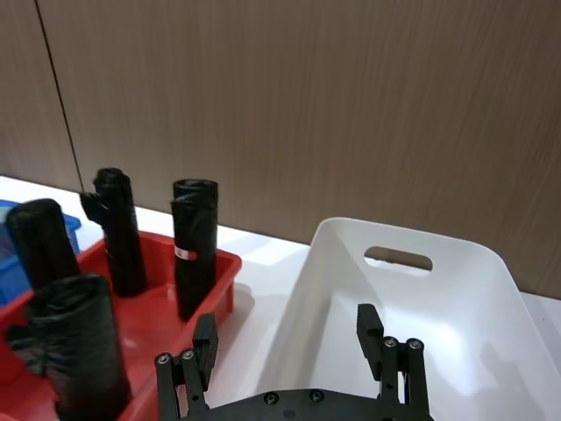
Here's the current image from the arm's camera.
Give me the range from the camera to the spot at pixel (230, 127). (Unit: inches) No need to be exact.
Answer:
20 inches
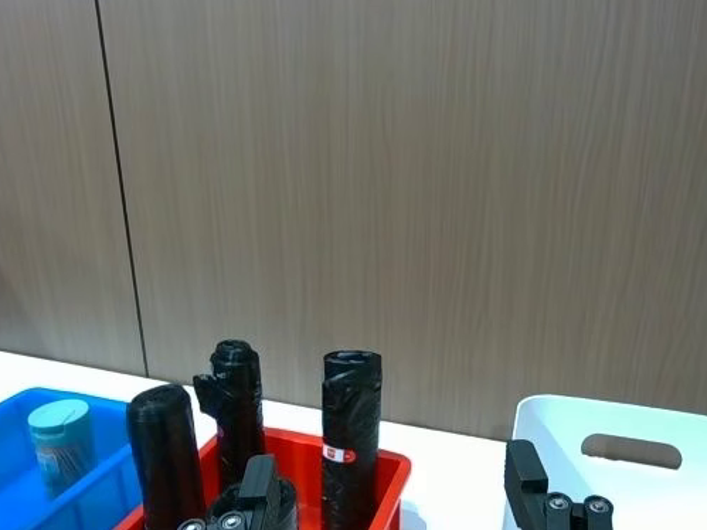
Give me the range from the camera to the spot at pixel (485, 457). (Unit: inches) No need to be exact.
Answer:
23 inches
